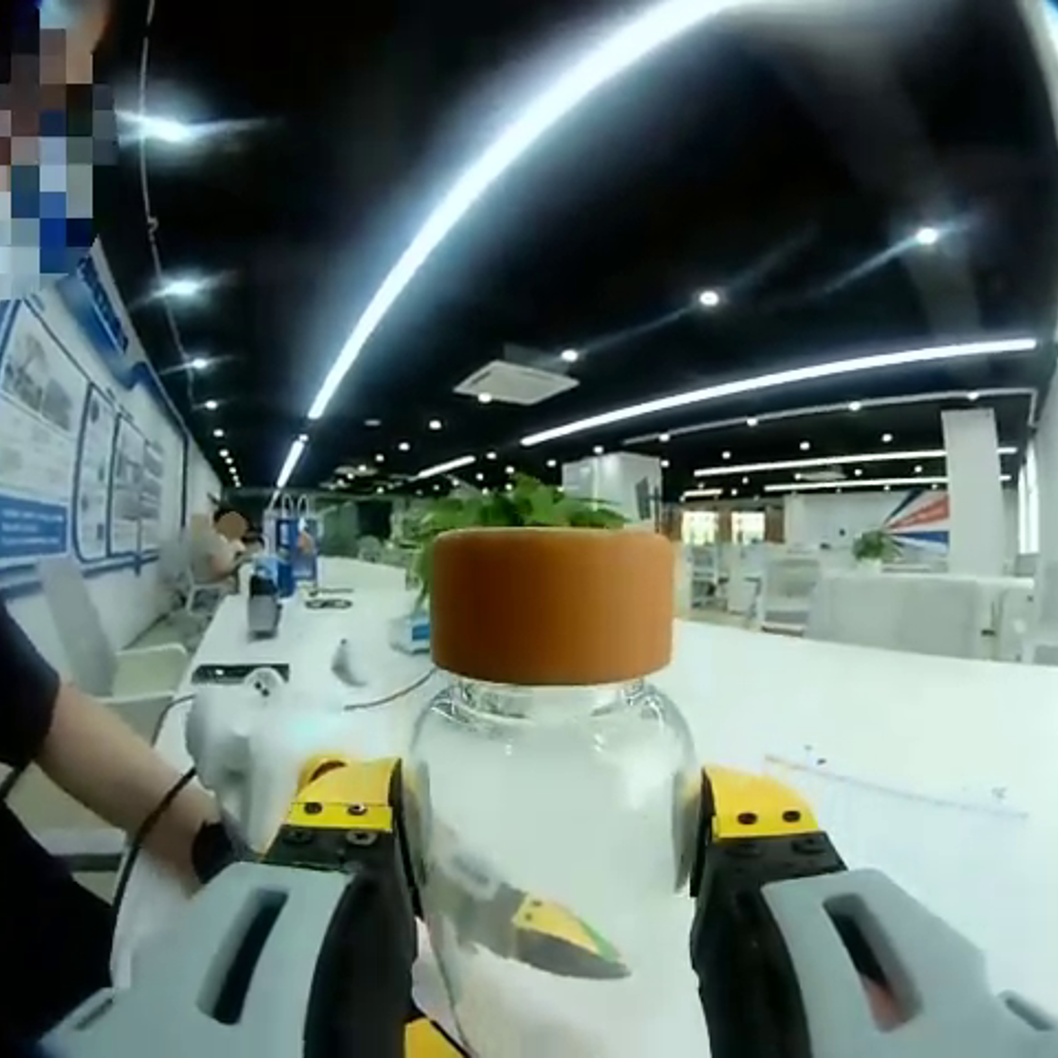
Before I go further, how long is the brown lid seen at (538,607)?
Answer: 0.04 meters
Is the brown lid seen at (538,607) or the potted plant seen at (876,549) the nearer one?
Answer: the brown lid
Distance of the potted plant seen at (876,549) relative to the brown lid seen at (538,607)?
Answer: 3.58 meters
